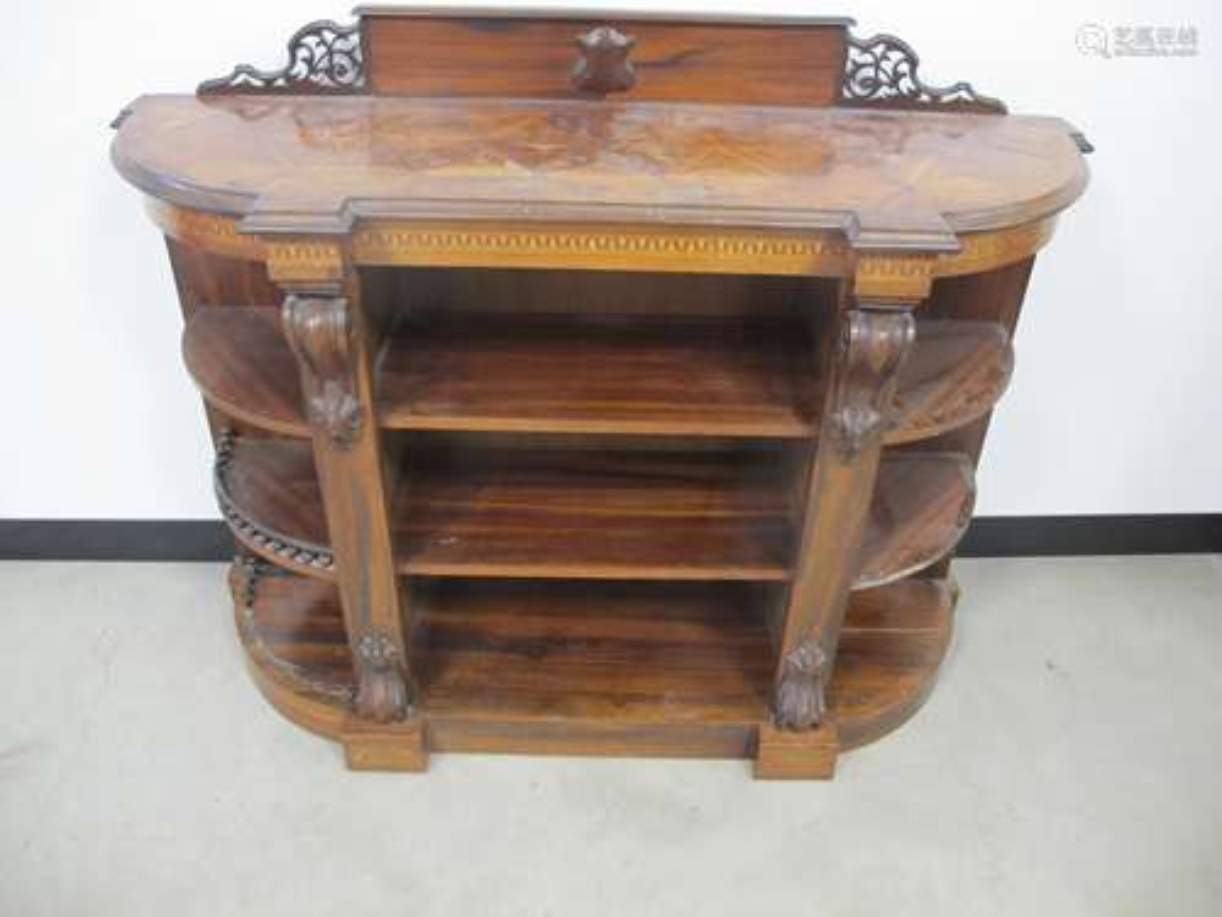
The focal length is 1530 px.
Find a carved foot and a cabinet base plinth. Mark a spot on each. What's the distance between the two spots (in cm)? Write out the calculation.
Carved foot: at (800, 688), depth ≈ 275.8 cm
Cabinet base plinth: at (597, 671), depth ≈ 288.4 cm
Gap in the image plane ≈ 36.7 cm
Depth gap = 288.4 - 275.8 = 12.6 cm
Total distance = √(gap in the image plane² + depth gap²) = √(36.7² + 12.6²) = 38.8 cm
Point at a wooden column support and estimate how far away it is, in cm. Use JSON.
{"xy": [350, 495], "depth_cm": 250.5}
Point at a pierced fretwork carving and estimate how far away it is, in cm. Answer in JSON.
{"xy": [304, 67], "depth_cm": 266.7}
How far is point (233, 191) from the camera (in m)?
2.307
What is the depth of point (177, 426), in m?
3.109
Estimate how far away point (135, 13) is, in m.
2.638
